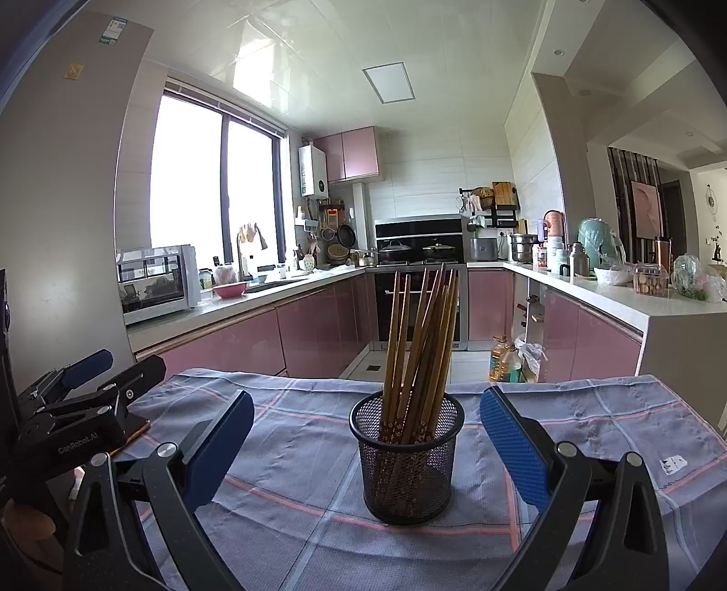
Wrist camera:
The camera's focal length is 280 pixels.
Distance of the point at column 286, row 272 from the lens?
229 cm
Please tell me the depth of the point at column 464, row 232 as seen from the camera.
258 cm
The point at column 464, row 232 is how far from the point at column 409, row 514?
275 cm
Relative to the camera, is the point at column 409, row 514 nearer than the point at column 267, row 487? (Y/N)
Y
what is distance of the point at column 462, row 334 to the camera
238 cm
Which of these two is further from the camera: the point at column 335, row 198, the point at column 235, row 477?
the point at column 335, row 198
Roughly how far is the point at column 267, row 487 from the point at column 335, row 198 in the actual scene?
307 cm
need distance the point at column 235, row 477 to the point at column 462, row 334
236 cm
